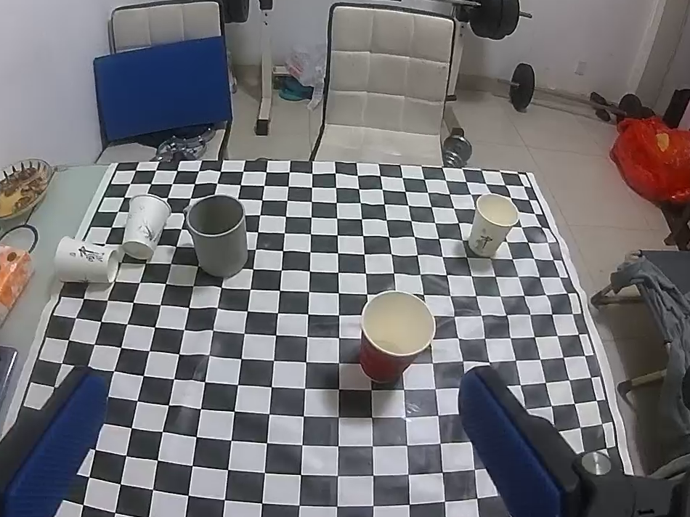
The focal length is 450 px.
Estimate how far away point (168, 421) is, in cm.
54.9
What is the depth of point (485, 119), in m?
2.386
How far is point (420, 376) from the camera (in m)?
0.587
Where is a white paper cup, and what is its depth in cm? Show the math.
Pixel: (149, 211)
Opposite edges: (131, 256), (155, 196)
Size in the image = √((155 - 131)² + (256 - 196)²) = 65 px
Physical size ≈ 11.0 cm
Distance from the camera = focal length × physical size / size in the image = 450 × 11.0 / 65 = 76.2 cm
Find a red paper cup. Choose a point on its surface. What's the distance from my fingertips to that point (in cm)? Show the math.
Where the fingertips would meet: at (279, 357), depth ≈ 13.1 cm
Red paper cup: at (395, 319), depth ≈ 53.6 cm
Forward = object depth - fingertip depth = 53.6 - 13.1 = 40.5 cm
Right of the fingertips ≈ 14.3 cm
Down from the fingertips ≈ 6.3 cm
Distance = √(forward² + right² + down²) = √(40.5² + 14.3² + 6.3²) = 43.4 cm
